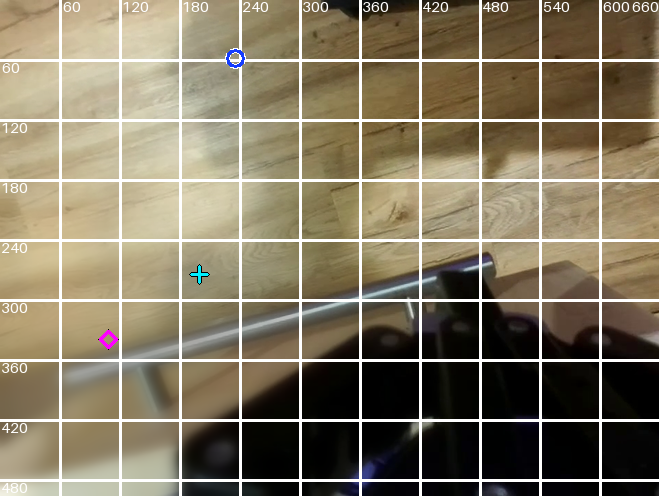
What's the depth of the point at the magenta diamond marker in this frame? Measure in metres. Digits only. 1.110
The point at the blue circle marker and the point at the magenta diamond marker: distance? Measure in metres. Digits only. 0.639
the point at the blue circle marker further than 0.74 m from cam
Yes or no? Yes
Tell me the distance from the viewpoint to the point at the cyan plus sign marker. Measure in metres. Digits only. 1.057
